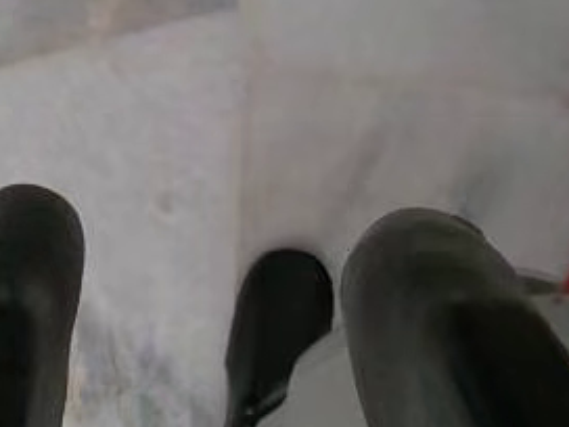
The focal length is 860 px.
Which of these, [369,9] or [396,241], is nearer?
[396,241]

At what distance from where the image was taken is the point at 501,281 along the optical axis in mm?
87

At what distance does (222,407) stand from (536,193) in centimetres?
28.4

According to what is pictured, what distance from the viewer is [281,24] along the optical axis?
0.650 meters

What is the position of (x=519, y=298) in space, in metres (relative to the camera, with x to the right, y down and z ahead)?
(0.022, 0.008, 0.084)

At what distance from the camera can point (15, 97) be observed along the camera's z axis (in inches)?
24.55

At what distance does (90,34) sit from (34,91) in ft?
0.200

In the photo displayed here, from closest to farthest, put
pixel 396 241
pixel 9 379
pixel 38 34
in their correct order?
pixel 9 379, pixel 396 241, pixel 38 34

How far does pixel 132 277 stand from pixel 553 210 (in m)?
0.319

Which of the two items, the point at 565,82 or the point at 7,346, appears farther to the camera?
the point at 565,82

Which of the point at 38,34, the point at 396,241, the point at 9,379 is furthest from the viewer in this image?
the point at 38,34

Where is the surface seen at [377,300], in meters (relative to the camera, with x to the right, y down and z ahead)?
(0.010, 0.010, 0.098)

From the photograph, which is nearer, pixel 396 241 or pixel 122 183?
pixel 396 241

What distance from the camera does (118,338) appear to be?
0.626 metres

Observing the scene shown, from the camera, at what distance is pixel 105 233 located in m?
0.627

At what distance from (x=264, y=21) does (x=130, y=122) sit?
0.127 metres

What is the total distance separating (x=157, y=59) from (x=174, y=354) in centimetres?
22.3

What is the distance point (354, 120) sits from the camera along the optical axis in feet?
2.146

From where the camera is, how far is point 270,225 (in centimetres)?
64.3

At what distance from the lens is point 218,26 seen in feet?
2.114

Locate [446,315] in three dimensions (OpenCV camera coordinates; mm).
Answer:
(15, 9, 81)

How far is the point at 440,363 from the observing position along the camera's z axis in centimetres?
8.0

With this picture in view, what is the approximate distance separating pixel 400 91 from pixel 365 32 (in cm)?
5.2
